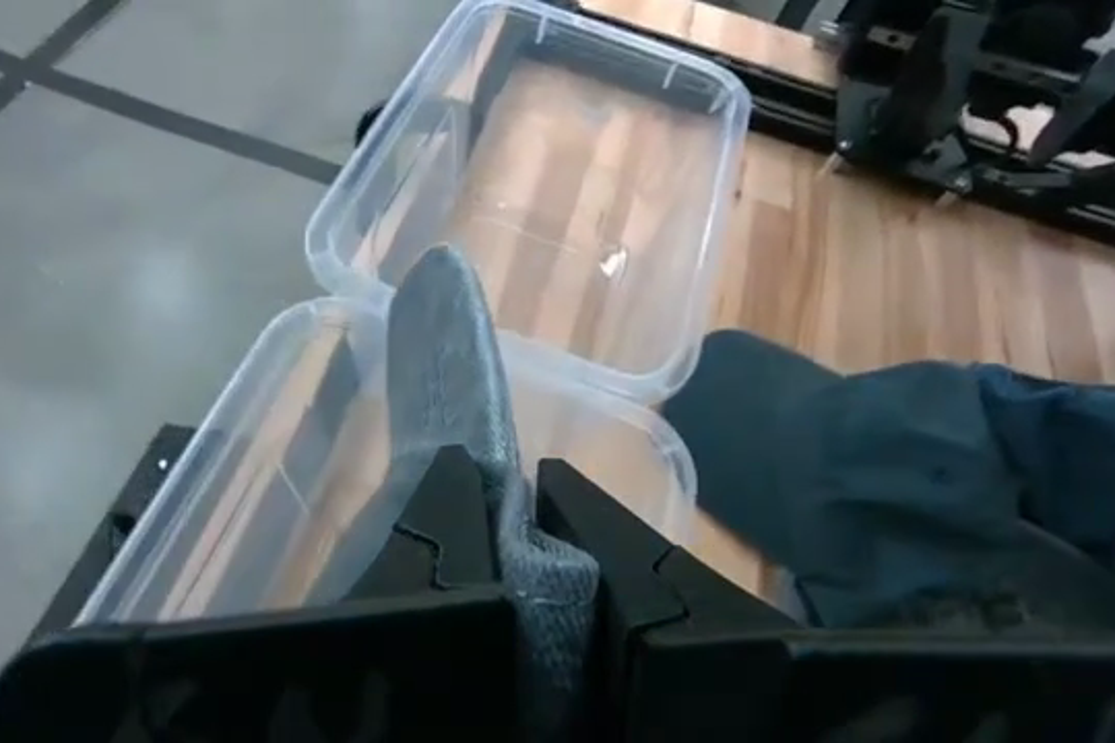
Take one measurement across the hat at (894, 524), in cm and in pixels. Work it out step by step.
Real span ≈ 15.0 cm
Edge pixels: (881, 613), (919, 362)
Span in the image = √((919 − 881)² + (613 − 362)²) = 254 px
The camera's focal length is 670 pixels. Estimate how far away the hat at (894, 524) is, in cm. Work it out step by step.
Depth = focal length × real span / span in the image = 670 × 15.0 / 254 = 39.6 cm
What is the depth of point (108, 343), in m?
1.32
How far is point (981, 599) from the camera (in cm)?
40.2
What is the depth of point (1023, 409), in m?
0.39
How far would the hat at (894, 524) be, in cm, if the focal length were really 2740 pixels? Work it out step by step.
Depth = focal length × real span / span in the image = 2740 × 15.0 / 254 = 161.8 cm
